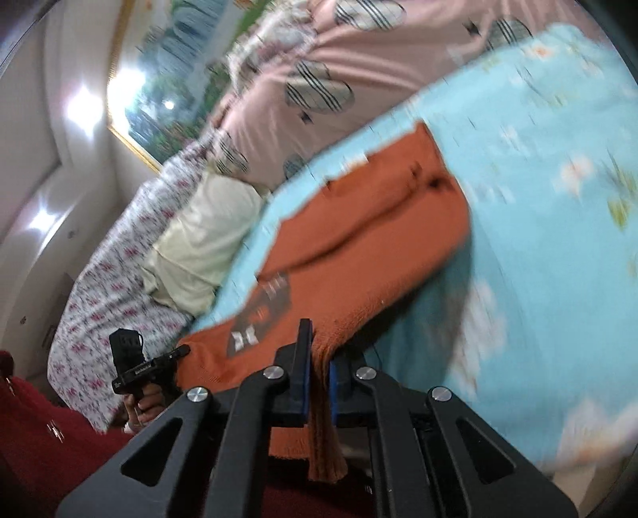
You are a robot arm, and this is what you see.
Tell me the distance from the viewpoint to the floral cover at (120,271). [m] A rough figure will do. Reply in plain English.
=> I'd say 0.67 m.
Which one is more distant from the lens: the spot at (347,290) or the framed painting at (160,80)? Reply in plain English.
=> The framed painting at (160,80) is more distant.
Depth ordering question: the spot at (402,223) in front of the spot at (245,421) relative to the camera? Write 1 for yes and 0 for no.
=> 0
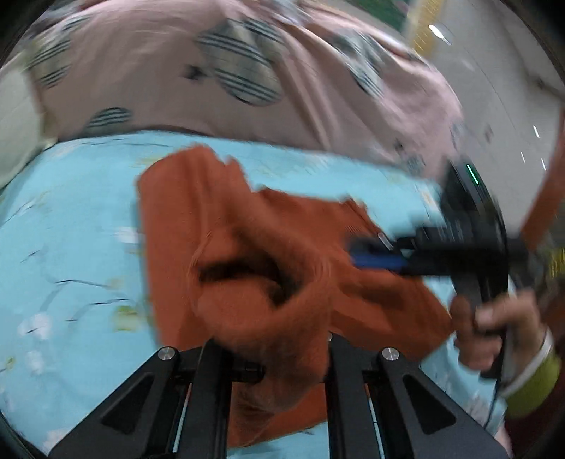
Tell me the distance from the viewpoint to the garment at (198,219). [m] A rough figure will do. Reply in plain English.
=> I'd say 0.20 m.
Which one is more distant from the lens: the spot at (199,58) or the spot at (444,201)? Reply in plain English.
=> The spot at (199,58) is more distant.
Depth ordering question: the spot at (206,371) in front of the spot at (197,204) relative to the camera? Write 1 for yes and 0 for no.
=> 1
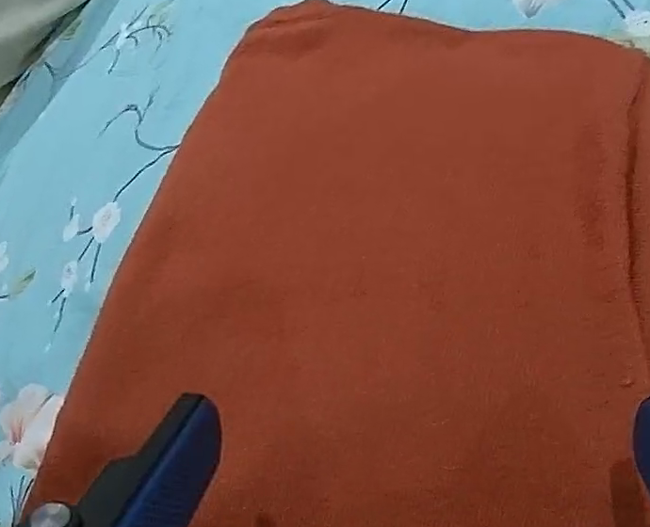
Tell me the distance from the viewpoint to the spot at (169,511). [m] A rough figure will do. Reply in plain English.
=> I'd say 0.10 m.
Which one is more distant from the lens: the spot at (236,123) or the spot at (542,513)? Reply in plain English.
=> The spot at (236,123) is more distant.
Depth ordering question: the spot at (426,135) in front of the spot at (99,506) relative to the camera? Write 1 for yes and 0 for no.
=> 0
